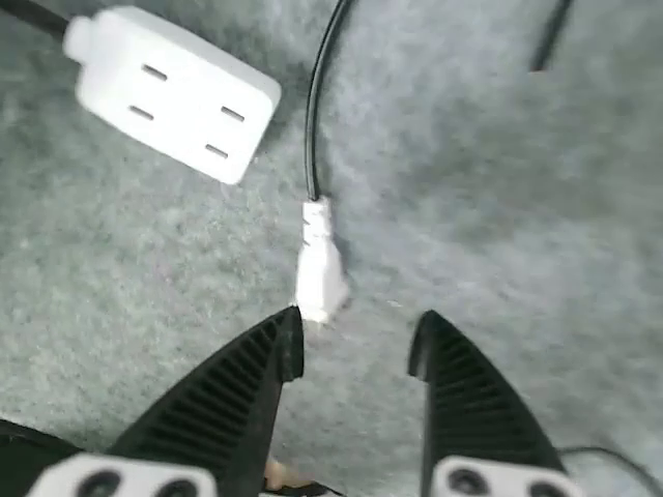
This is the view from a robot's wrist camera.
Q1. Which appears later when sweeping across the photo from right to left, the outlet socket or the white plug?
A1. The outlet socket

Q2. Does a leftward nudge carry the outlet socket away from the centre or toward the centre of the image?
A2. Away from the centre

